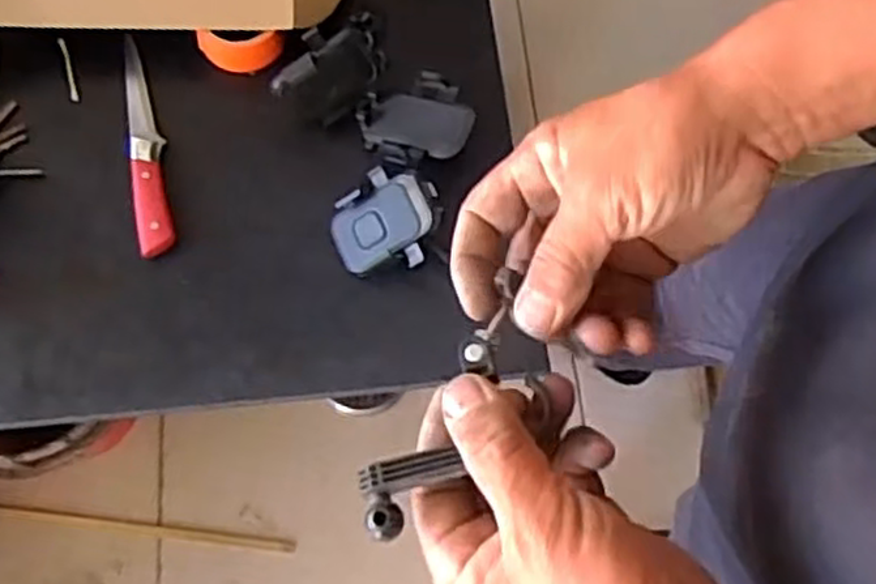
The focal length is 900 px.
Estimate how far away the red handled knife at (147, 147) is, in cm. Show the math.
Edges: (133, 38), (158, 258)
Actual span across the view ~ 21.7 cm
Span in the image = sqrt((158 - 133)**2 + (258 - 38)**2) = 221 px
Distance from the camera = focal length * actual span / span in the image = 900 * 21.7 / 221 = 88.4 cm
